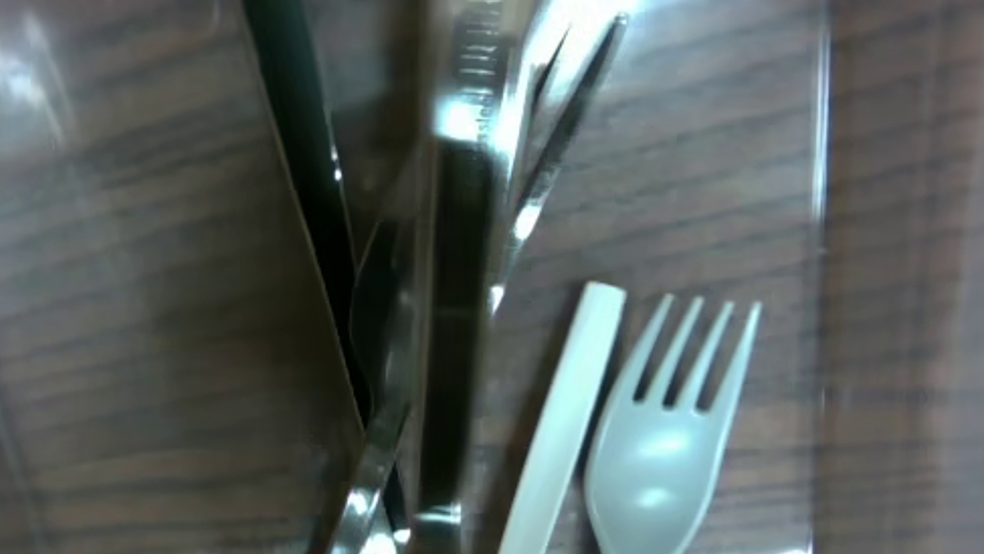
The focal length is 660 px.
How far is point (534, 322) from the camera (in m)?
0.127
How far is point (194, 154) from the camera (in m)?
0.117
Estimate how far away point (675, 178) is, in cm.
12.0
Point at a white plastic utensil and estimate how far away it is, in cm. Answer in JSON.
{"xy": [657, 439], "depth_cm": 13.3}
